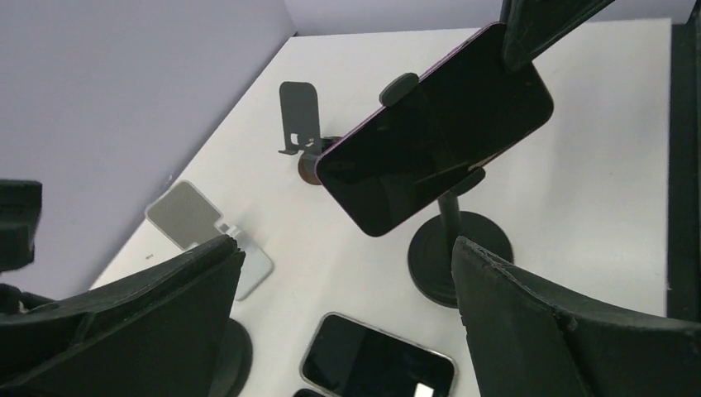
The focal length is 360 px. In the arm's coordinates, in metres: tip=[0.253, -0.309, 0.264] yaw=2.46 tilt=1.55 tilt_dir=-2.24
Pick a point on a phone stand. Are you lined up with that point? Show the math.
Phone stand: at (305, 141)
Spot straight below the gripper: (438, 374)
Gap right in the picture ≈ -0.134 m
Gap up in the picture ≈ 0.291 m
Picture right, in the arm's axes = (cos(yaw), sin(yaw)) = (cos(2.46), sin(2.46)) = (-0.777, 0.630)
Picture up, in the arm's axes = (-sin(yaw), cos(yaw)) = (-0.630, -0.777)
Move = gap right × picture right + gap up × picture up = -0.134 × (-0.777, 0.630) + 0.291 × (-0.630, -0.777) = (-0.079, -0.311) m
Target = tip + move = (0.253, -0.309) + (-0.079, -0.311) = (0.174, -0.620) m
Distance to move = √((-0.079)² + (-0.311)²) = 0.321 m
Lined up (within 0.02 m)? 0.321 ≥ 0.02, so no
